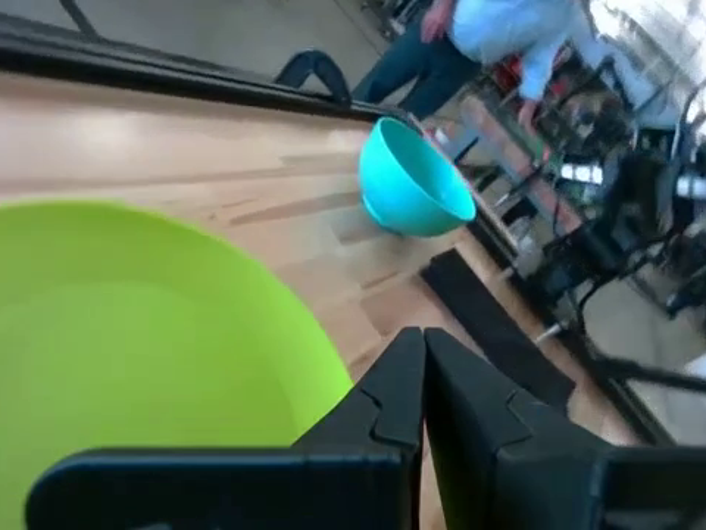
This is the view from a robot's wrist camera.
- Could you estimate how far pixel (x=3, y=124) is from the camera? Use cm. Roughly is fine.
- About 29 centimetres from the camera.
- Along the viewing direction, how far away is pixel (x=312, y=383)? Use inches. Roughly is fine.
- Roughly 12 inches.
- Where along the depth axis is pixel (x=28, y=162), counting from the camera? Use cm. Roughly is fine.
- Looks like 29 centimetres.
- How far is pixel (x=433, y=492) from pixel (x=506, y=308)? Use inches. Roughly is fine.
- It's about 14 inches.
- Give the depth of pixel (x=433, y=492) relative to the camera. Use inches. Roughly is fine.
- Pixel (x=433, y=492) sits about 13 inches away.
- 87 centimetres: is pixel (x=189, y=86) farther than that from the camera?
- Nope.
